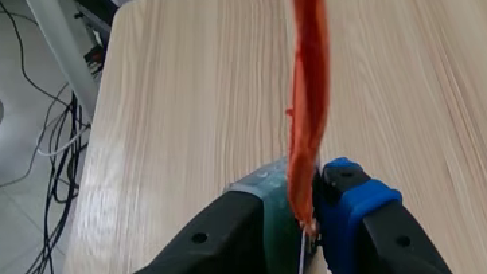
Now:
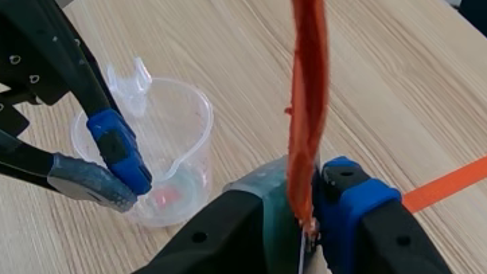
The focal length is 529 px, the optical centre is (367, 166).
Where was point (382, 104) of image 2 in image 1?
out of view
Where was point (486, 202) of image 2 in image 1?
out of view
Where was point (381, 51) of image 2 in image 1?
out of view
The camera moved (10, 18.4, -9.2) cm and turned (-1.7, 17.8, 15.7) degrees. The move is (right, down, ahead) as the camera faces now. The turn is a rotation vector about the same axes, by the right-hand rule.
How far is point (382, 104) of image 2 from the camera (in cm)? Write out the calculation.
Same point in image 1: out of view, so can't triangulate
Depth by eye ≈ 52.5 cm
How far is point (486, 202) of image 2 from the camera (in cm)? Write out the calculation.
Same point in image 1: out of view, so can't triangulate
Depth by eye ≈ 46.5 cm
